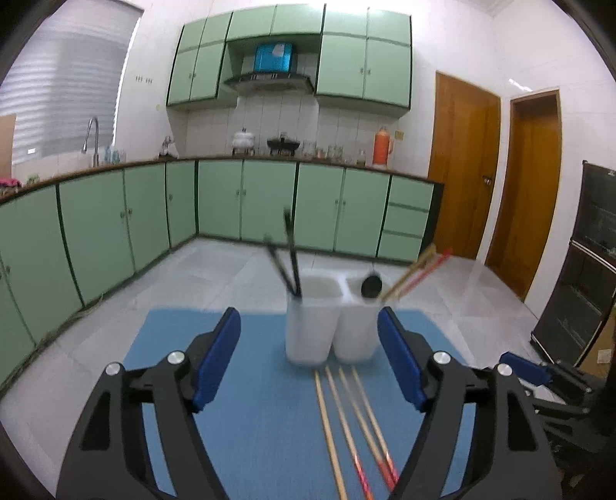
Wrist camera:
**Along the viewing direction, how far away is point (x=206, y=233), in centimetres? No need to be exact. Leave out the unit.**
214

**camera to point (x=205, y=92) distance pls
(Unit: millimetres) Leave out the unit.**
1705

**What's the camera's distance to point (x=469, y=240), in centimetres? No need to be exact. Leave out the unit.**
234

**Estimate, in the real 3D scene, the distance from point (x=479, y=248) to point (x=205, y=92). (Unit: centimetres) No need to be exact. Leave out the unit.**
346

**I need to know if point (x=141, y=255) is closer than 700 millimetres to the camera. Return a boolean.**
False

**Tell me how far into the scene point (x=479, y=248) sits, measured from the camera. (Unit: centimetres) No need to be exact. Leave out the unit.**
235

